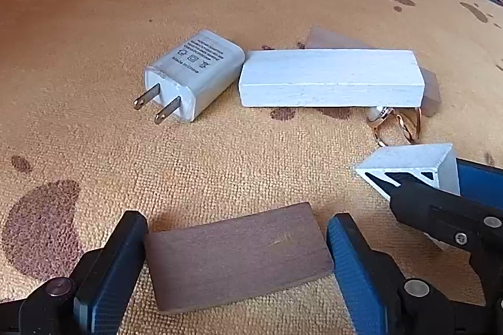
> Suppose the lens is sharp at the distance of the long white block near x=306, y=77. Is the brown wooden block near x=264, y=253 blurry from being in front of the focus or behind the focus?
in front of the focus
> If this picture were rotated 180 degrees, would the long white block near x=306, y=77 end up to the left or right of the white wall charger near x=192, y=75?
left
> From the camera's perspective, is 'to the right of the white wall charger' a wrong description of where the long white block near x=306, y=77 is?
no
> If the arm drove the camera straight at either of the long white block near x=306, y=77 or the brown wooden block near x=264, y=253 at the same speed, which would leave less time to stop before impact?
the brown wooden block
